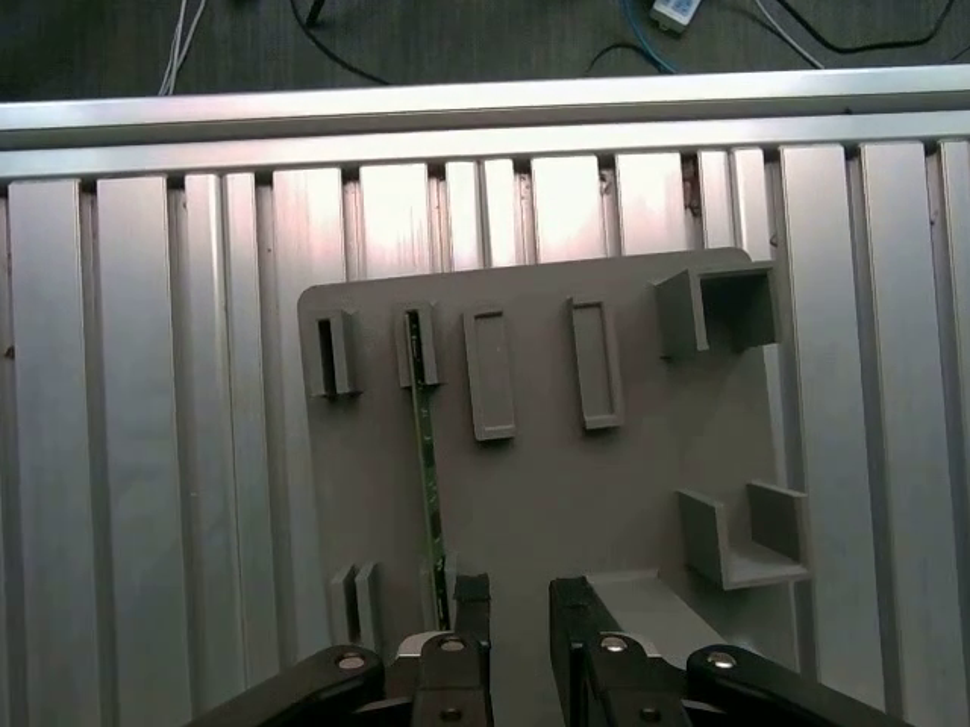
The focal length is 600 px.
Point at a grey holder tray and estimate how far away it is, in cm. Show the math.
Pixel: (581, 412)
Edge pixels: (321, 516), (773, 473)
Apparent size = √((773 - 321)² + (516 - 473)²) = 454 px
True size ≈ 20.3 cm
Depth = focal length · true size / apparent size = 600 · 20.3 / 454 = 26.8 cm
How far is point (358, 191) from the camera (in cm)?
28.1
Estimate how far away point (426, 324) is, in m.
0.246
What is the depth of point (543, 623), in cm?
26.6
